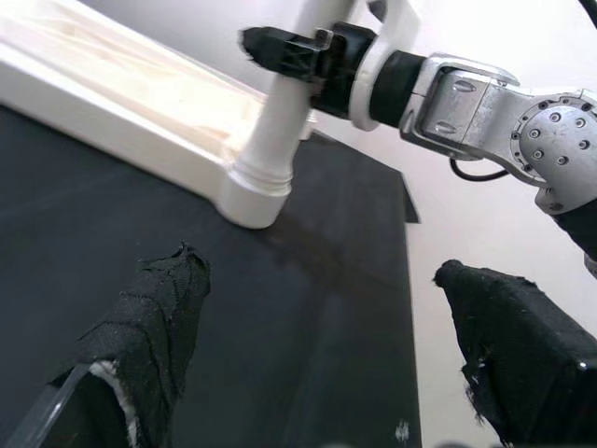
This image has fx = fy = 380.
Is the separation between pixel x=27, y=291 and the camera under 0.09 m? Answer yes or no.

no

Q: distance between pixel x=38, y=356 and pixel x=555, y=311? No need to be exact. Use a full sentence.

The real-world distance between pixel x=38, y=356 and pixel x=555, y=311 is approximately 0.22 m.

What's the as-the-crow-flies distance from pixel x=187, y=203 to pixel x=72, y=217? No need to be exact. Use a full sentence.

As the crow flies, pixel x=187, y=203 to pixel x=72, y=217 is 0.09 m.

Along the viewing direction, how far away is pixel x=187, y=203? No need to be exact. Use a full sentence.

The camera's distance to pixel x=187, y=203 comes out to 0.34 m.

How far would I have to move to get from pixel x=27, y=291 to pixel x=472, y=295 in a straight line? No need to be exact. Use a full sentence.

Taking depth into account, pixel x=27, y=291 and pixel x=472, y=295 are 0.23 m apart.

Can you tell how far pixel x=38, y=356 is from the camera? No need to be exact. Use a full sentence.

The distance between the lens and pixel x=38, y=356 is 0.19 m.

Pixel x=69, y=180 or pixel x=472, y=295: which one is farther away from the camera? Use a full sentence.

Of the pair pixel x=69, y=180 and pixel x=472, y=295, the one farther out is pixel x=69, y=180.

